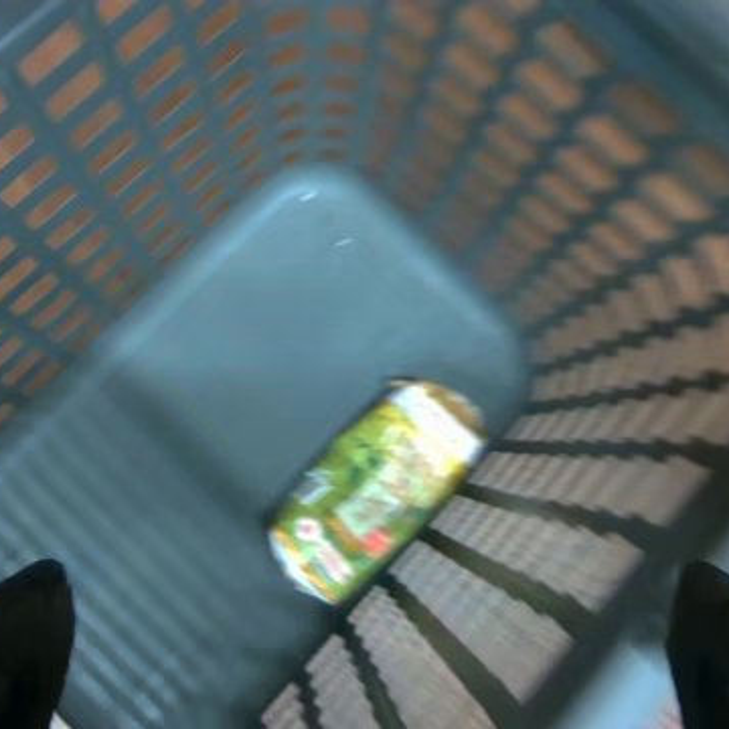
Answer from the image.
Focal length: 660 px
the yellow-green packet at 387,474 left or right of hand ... right
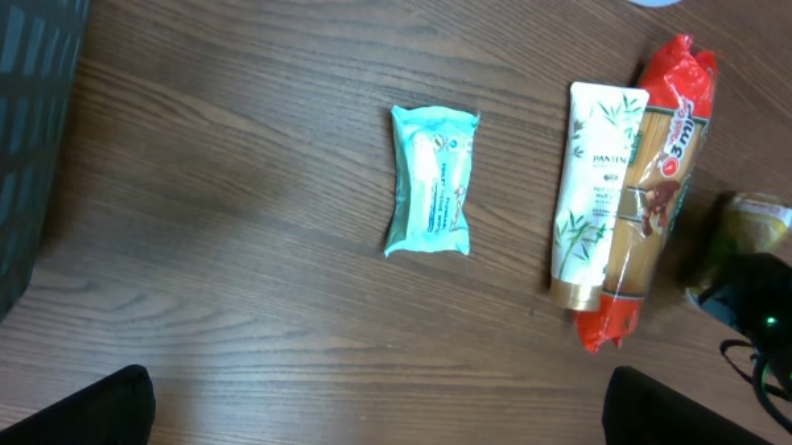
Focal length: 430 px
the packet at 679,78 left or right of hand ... right
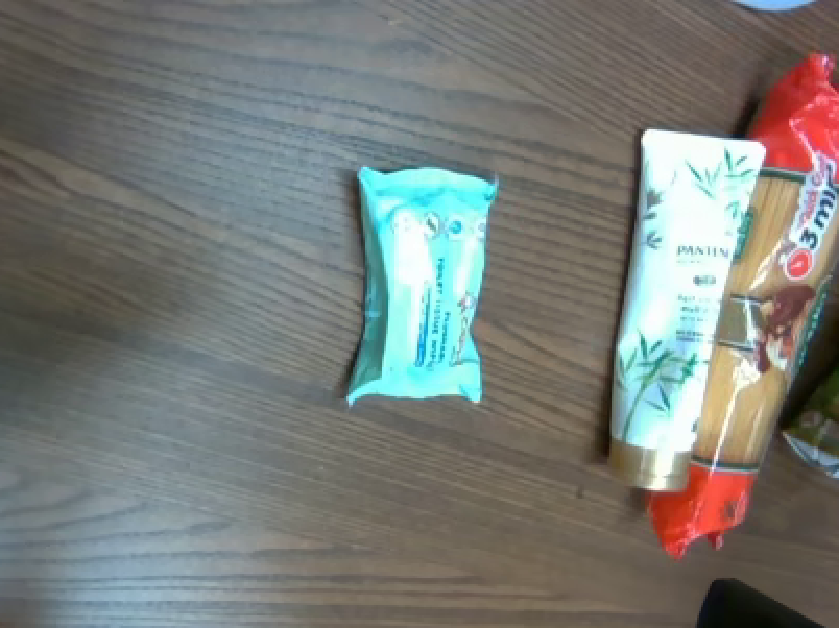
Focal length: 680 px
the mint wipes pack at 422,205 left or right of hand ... right
